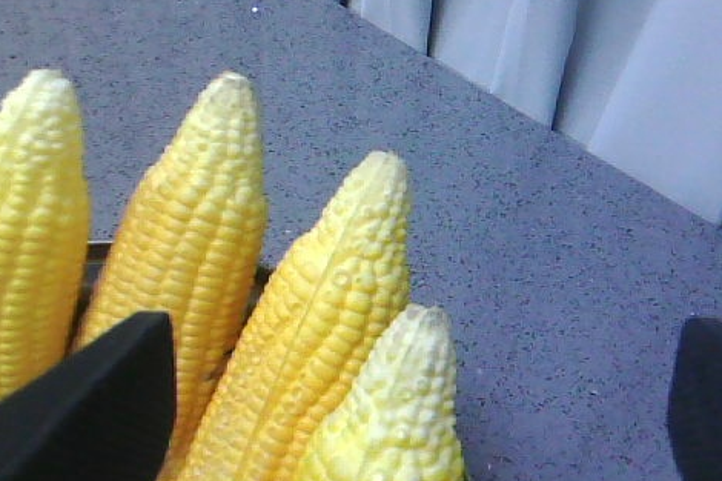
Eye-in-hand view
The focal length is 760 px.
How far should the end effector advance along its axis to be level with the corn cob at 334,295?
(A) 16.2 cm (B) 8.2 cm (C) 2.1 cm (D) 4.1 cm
B

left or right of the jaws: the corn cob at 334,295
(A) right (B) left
B

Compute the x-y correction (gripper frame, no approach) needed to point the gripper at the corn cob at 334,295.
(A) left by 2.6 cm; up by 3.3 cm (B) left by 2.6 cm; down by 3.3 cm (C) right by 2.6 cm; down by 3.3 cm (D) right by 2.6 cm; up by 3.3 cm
B

